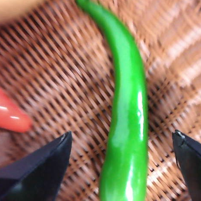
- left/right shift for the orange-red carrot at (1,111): 8.2 cm to the left
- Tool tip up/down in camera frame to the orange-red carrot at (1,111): up
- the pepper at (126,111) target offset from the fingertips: 0.2 cm to the right / 1.8 cm up / 0.4 cm forward
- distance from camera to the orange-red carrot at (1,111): 13.3 cm
